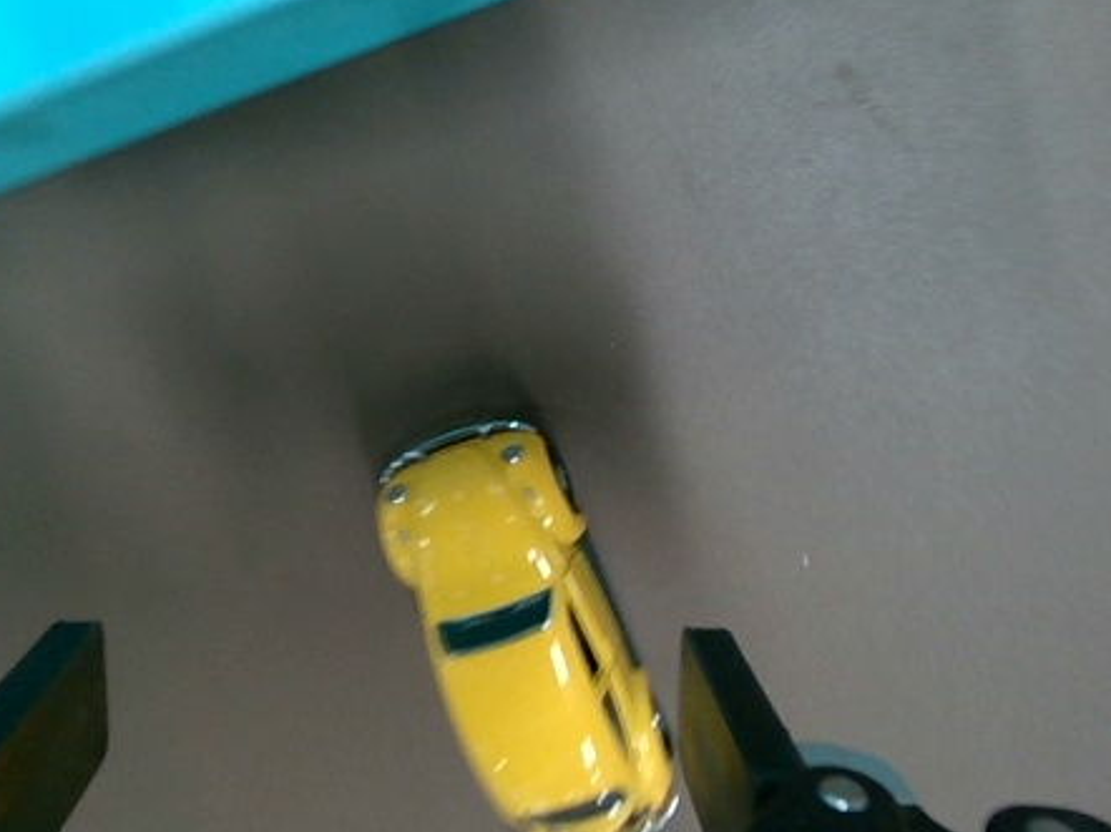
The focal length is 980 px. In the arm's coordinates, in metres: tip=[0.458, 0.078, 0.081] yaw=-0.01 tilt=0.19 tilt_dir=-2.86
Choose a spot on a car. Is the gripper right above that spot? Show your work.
Car: at (524, 637)
Where the gripper would land: (463, 509)
Offset right in the picture ~ 0.015 m
Offset up in the picture ~ -0.024 m
Picture right, in the arm's axes = (cos(yaw), sin(yaw)) = (cos(-0.01), sin(-0.01)) = (1.000, -0.010)
Picture up, in the arm's axes = (-sin(yaw), cos(yaw)) = (0.010, 1.000)
Move = offset right * picture right + offset up * picture up = 0.015 * (1.000, -0.010) + (-0.024) * (0.010, 1.000) = (0.015, -0.024) m
Target = tip + move = (0.458, 0.078) + (0.015, -0.024) = (0.473, 0.054) m
Length of the move = sqrt(0.015**2 + (-0.024)**2) = 0.028 m
Lined up (within 0.02 m)? 0.028 >= 0.02, so no
